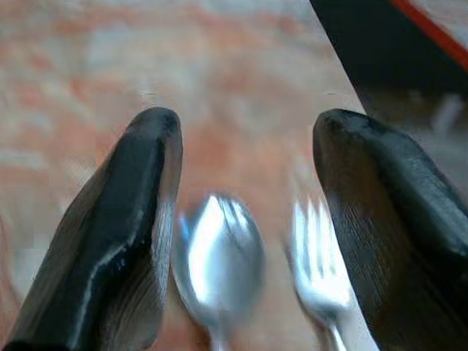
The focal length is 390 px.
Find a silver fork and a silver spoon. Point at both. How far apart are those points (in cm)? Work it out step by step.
Silver fork: pixel (318, 272), depth ≈ 17.1 cm
Silver spoon: pixel (217, 261), depth ≈ 15.7 cm
Offset in the image plane ≈ 4.7 cm
Depth offset = 17.1 − 15.7 = 1.4 cm
Distance = √(offset in the image plane² + depth offset²) = √(4.7² + 1.4²) = 4.9 cm
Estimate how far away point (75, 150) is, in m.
0.226
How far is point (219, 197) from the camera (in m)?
0.178
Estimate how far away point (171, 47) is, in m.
0.339
